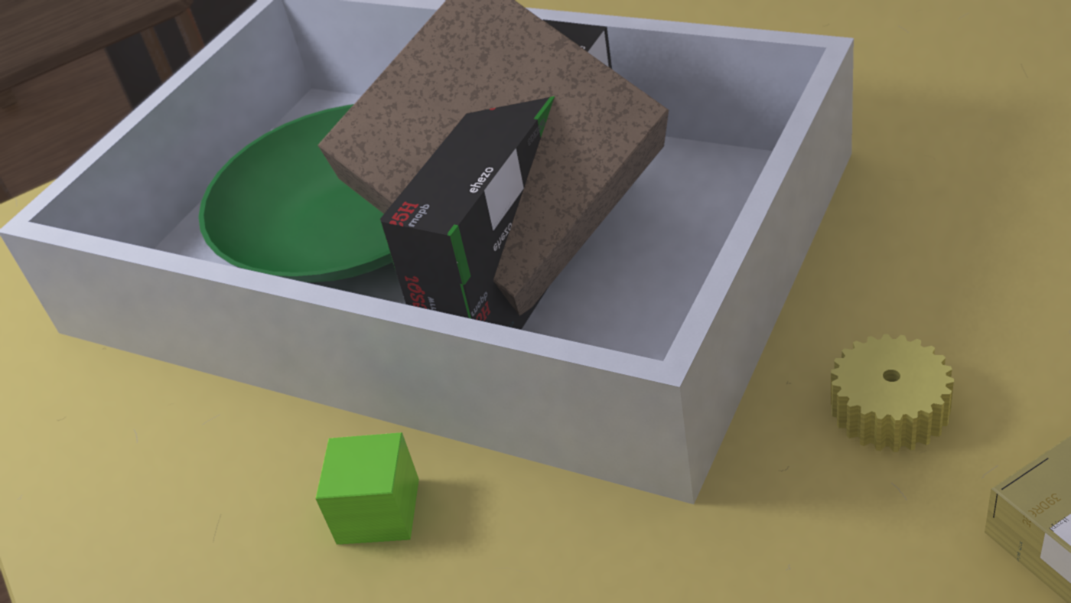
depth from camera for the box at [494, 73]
Roughly 23.5 inches from the viewpoint.
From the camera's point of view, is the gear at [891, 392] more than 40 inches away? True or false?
false
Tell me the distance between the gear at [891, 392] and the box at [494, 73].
They're about 9.6 inches apart.
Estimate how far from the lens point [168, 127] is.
I'd estimate 28.0 inches.
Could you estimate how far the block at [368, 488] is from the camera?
Looks like 20.2 inches.
